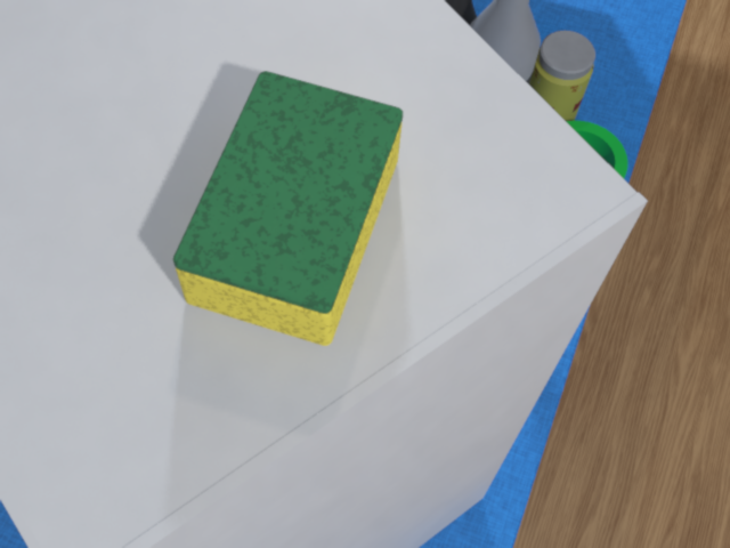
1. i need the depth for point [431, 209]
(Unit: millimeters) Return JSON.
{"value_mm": 462}
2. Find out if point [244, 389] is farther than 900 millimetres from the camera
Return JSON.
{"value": false}
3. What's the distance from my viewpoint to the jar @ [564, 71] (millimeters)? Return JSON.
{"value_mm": 1063}
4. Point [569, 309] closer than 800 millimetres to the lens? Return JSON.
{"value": true}
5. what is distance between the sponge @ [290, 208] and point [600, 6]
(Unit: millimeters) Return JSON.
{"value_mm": 980}
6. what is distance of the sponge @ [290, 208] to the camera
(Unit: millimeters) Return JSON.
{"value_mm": 413}
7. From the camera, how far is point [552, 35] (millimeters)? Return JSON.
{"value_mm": 1084}
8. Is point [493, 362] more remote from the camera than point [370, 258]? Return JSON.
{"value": true}
